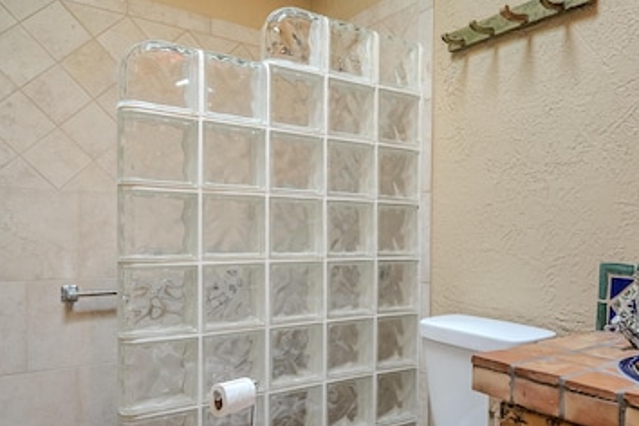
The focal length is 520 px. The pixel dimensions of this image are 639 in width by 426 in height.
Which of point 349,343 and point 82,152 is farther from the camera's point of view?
point 82,152

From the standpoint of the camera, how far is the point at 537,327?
148 cm

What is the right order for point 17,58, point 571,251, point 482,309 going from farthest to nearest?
point 17,58
point 482,309
point 571,251

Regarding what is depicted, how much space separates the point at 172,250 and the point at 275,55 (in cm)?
68

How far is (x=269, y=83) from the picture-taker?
1.64 metres

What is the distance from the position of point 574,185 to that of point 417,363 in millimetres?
904

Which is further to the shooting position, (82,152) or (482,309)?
(82,152)

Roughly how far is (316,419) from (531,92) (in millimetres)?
1272

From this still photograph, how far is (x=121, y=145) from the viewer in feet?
4.77

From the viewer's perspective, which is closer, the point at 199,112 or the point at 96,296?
the point at 199,112

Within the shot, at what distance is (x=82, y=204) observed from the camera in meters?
2.14

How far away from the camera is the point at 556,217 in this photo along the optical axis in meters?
1.45

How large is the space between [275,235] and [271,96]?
0.43 m

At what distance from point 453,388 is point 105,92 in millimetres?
1712

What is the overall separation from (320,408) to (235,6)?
1.80 metres

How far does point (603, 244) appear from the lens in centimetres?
132

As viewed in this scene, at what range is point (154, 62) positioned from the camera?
1.49 metres

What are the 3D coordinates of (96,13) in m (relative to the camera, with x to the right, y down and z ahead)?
(-0.83, -0.76, 2.20)

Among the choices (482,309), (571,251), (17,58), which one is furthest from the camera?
(17,58)

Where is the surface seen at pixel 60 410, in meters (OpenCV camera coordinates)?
(-0.94, 0.74, 2.06)

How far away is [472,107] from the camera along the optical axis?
1769mm

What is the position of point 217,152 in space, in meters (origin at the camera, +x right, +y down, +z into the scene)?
(-0.28, -0.17, 1.59)

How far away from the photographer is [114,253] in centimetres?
216
